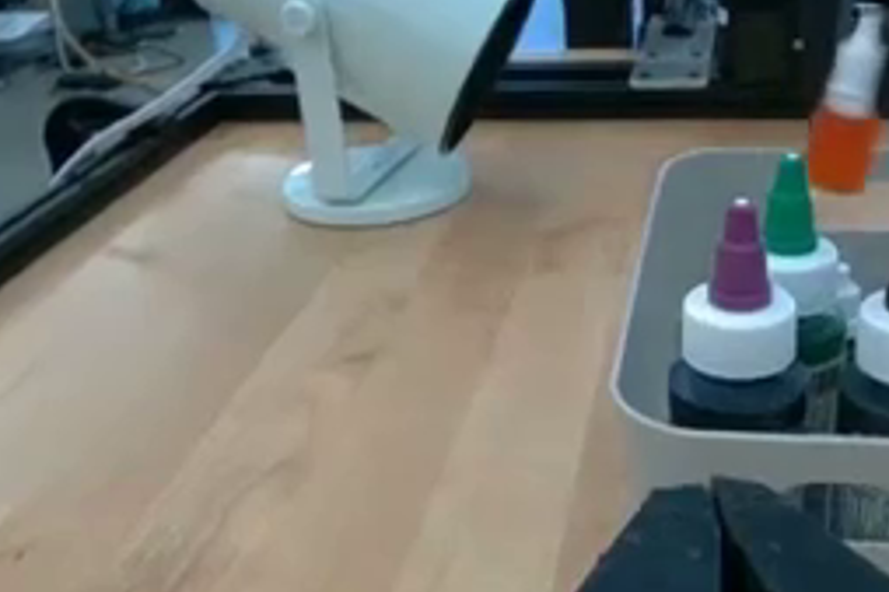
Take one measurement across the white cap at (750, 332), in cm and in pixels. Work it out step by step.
Physical size ≈ 2.6 cm
Edges: (684, 332), (796, 332)
Size in pixels = 796 − 684 = 112 px
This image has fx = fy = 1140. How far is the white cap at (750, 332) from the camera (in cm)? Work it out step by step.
Depth = focal length × physical size ÷ size in pixels = 1140 × 2.6 ÷ 112 = 26.5 cm
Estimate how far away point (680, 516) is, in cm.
9.6
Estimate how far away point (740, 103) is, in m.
0.73
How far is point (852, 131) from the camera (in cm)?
31.2
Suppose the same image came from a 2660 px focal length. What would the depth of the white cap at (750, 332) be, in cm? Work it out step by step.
Depth = focal length × physical size ÷ size in pixels = 2660 × 2.6 ÷ 112 = 61.8 cm
